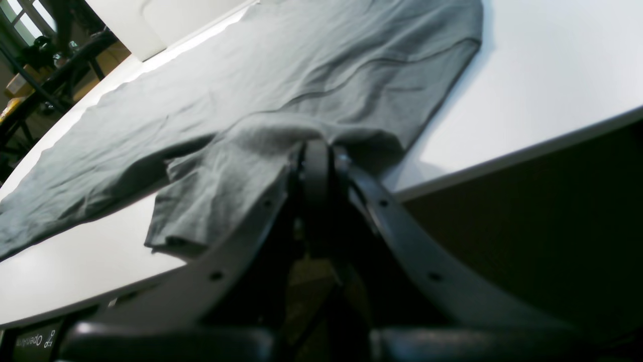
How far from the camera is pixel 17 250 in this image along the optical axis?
27.6 centimetres

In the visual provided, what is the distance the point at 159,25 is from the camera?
684 mm

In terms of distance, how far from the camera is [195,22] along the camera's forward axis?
68.3 cm

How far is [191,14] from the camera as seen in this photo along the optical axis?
2.209ft

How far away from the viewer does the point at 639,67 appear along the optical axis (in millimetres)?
126
